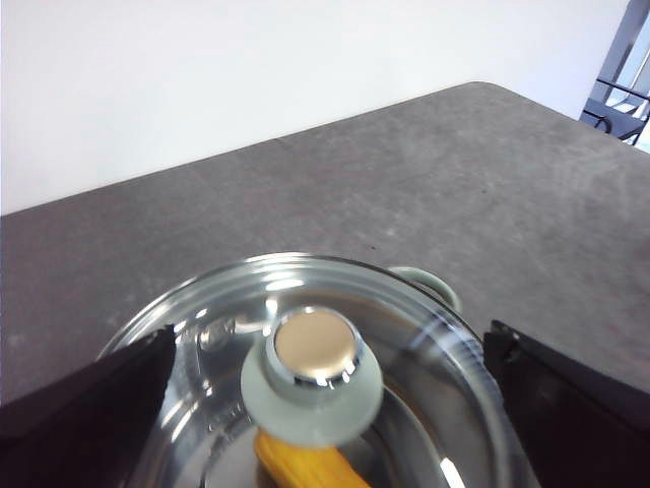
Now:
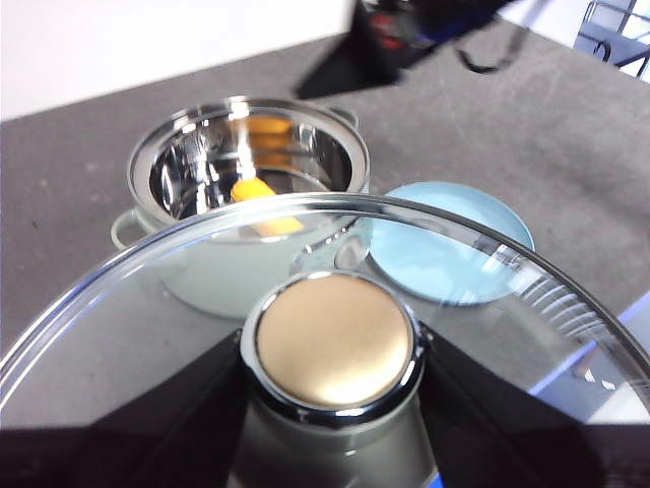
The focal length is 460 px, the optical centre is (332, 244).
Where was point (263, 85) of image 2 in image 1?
[267, 191]
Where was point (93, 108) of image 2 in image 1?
[30, 228]
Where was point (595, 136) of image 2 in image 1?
out of view
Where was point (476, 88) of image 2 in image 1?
[536, 197]
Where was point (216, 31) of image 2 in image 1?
[205, 119]
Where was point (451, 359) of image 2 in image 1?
on the gripper
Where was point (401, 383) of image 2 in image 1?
moved
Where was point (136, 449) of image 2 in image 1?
on the gripper
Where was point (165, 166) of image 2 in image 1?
hidden
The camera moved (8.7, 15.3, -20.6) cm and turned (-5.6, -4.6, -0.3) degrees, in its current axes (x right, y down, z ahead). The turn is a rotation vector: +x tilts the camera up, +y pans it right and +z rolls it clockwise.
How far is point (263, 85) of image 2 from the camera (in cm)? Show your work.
In image 1: (267, 191)
Lens distortion: small
Without the rotation = (267, 191) rotated by (5.6, 4.6, 0.3) degrees = (304, 145)
Shift in y = 145 - 85 = 60 px
Pixels from centre = 145 - 244 = -99 px
Depth = (focal length * move down - pixels from centre * move ahead) / shift = (460 * 15.3 - (-99) * (-20.6)) / 60 = (7038 - 2039.4) / 60 = 4998.6 / 60 = 83.3 cm
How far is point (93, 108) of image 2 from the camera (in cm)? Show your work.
In image 1: (30, 228)
Lens distortion: small
Without the rotation = (30, 228) rotated by (5.6, 4.6, 0.3) degrees = (78, 183)
Shift in y = 183 - 108 = 75 px
Pixels from centre = 183 - 244 = -61 px
Depth = (focal length * move down - pixels from centre * move ahead) / shift = (460 * 15.3 - (-61) * (-20.6)) / 75 = (7038 - 1256.6) / 75 = 5781.4 / 75 = 77.1 cm
